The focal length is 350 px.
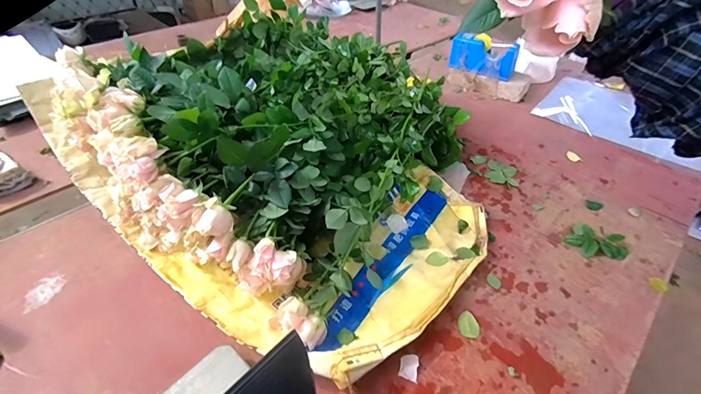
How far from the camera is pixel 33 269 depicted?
0.653 metres

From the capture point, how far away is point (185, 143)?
22.09 inches

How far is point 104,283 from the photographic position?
611 mm

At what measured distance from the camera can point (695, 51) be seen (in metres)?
0.259

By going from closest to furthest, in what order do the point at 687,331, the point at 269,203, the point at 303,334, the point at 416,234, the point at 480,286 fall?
the point at 303,334
the point at 269,203
the point at 480,286
the point at 416,234
the point at 687,331

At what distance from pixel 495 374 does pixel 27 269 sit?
81.8cm

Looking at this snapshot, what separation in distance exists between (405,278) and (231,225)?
0.960 ft

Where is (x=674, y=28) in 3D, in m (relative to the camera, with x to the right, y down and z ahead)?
(0.240, -0.124, 0.259)

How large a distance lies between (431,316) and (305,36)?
28.14 inches

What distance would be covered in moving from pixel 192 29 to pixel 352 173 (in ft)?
4.304

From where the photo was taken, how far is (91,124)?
637 mm

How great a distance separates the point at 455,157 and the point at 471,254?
0.897 feet

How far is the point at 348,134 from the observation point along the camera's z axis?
724mm

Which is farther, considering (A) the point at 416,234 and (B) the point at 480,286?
(A) the point at 416,234

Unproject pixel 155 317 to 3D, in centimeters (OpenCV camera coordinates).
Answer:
(-30.9, 19.0, 56.6)

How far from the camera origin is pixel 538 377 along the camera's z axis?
509 mm

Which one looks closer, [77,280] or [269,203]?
[269,203]

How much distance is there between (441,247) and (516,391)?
24.4 centimetres

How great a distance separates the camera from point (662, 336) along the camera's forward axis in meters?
1.378

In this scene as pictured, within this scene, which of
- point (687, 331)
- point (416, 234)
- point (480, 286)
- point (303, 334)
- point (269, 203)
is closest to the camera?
point (303, 334)

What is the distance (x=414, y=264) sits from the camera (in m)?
0.619

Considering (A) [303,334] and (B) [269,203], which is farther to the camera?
(B) [269,203]

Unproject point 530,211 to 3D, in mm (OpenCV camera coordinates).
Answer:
(380, 31, 748)
